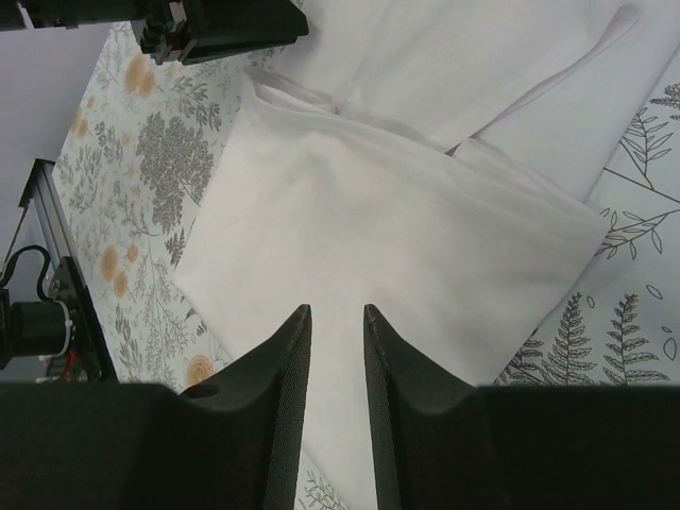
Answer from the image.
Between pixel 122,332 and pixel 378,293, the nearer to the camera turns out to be pixel 378,293.
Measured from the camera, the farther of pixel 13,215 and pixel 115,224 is pixel 13,215.
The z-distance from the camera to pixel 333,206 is twenty-seven centimetres.
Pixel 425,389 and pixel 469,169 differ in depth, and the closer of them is pixel 425,389.
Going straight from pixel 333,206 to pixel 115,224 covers thirty-two centimetres.
